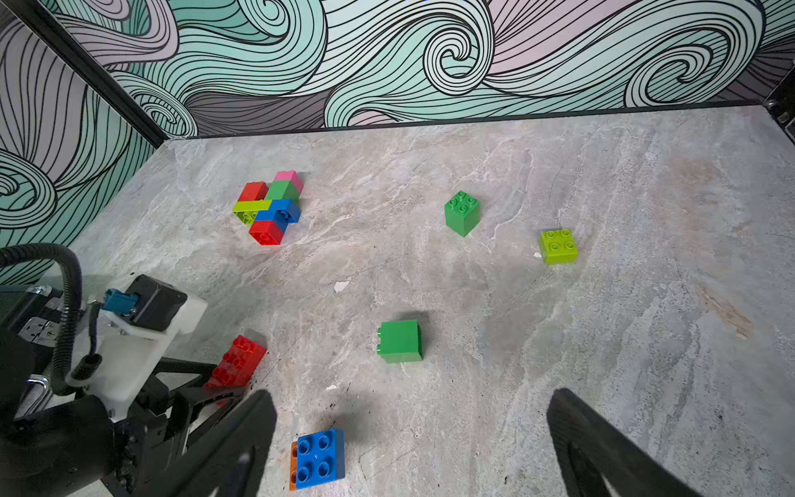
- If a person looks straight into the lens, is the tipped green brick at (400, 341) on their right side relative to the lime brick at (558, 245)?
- Yes.
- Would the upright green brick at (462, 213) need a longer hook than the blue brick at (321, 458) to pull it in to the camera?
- Yes.
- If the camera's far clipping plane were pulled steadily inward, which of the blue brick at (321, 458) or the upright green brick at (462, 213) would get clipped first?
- The upright green brick.
